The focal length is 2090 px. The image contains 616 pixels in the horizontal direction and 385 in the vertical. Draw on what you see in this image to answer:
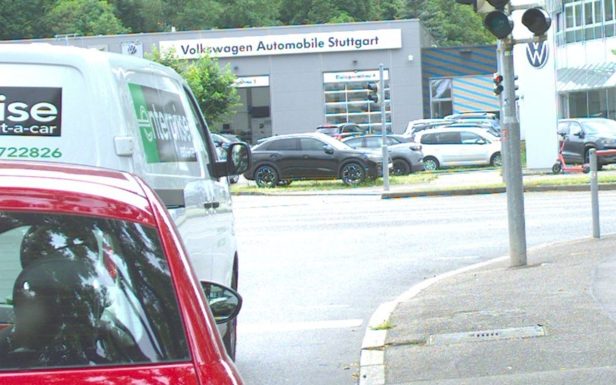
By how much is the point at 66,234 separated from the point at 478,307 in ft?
37.4

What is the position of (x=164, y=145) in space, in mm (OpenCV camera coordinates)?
(-678, -222, 9882)

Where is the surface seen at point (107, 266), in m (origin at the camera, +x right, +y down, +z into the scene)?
(-0.43, 0.16, 4.48)

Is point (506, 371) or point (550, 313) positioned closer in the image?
point (506, 371)

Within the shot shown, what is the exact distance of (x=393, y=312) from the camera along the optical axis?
1738cm

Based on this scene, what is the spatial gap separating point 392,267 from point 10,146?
1247cm

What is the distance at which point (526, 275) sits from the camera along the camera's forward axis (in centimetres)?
1908

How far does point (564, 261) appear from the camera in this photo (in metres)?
20.4

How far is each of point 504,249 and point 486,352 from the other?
34.6 ft

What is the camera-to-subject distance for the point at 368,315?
17.0 meters

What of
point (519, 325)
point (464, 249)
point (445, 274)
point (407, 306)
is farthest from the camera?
point (464, 249)

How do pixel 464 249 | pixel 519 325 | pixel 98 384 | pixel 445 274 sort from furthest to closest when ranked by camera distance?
pixel 464 249 > pixel 445 274 > pixel 519 325 > pixel 98 384

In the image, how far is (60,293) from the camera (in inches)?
166

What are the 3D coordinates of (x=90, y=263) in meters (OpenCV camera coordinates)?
(-0.53, 0.17, 5.08)

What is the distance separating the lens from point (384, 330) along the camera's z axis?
48.2 feet

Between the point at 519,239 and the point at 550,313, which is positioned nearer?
the point at 550,313

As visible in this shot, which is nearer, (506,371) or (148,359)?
(148,359)

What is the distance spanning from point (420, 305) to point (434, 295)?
5.07 feet

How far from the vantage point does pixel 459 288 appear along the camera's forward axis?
1857cm

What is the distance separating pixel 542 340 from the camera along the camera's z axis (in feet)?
43.7

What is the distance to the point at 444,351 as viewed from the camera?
1325cm

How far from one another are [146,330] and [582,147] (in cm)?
5825

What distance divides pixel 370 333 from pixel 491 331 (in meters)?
1.78
